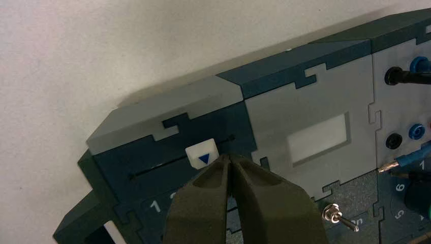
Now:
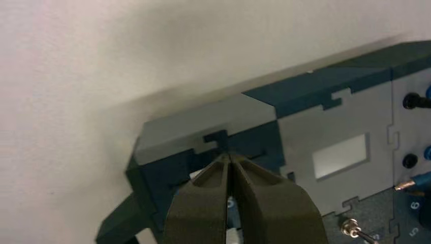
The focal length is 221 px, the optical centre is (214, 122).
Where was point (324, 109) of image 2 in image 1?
[296, 87]
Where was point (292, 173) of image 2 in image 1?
[265, 158]
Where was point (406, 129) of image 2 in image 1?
[389, 108]
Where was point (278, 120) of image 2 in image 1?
[245, 101]
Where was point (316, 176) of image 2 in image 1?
[293, 161]
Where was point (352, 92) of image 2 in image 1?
[328, 68]
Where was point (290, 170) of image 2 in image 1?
[263, 154]
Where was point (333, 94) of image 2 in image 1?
[306, 71]
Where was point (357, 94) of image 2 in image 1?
[333, 70]
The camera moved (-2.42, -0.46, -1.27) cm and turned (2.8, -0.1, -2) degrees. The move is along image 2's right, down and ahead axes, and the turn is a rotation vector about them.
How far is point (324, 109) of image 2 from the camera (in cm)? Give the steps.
In image 1: (296, 87)
Lens distortion: small
Corrected for the turn = (296, 87) rotated by (-2.8, 0.1, 2) degrees = (297, 101)
Parallax in x = 297 - 324 = -27 px
Pixels from centre = 297 - 214 = 83 px
Depth = (focal length × move right - pixels from centre × move ahead) / parallax = (221 × (-2.42) - 83 × (-1.27)) / (-27) = (-534.82 - (-105.41)) / (-27) = -429.41 / (-27) = 15.9 cm
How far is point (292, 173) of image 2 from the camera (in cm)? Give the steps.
In image 1: (265, 158)
Lens distortion: small
Corrected for the turn = (265, 158) rotated by (-2.8, 0.1, 2) degrees = (264, 171)
Parallax in x = 264 - 292 = -28 px
Pixels from centre = 264 - 214 = 50 px
Depth = (focal length × move right - pixels from centre × move ahead) / parallax = (221 × (-2.42) - 50 × (-1.27)) / (-28) = (-534.82 - (-63.5)) / (-28) = -471.32 / (-28) = 16.8 cm
